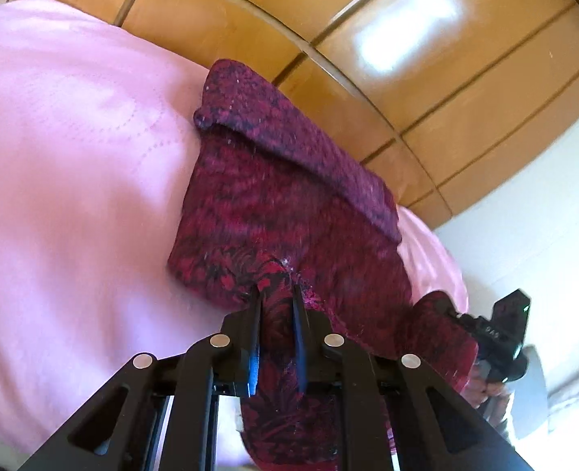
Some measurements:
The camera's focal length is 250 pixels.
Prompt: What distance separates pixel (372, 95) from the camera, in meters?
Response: 0.558 meters.

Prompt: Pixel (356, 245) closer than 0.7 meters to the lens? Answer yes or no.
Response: Yes.

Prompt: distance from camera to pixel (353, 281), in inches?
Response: 10.9 inches.

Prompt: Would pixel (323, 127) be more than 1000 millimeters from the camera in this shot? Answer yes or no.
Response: No.

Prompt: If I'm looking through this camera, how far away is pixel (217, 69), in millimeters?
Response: 273 millimeters.

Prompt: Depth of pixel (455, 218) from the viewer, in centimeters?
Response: 118.6 centimeters.

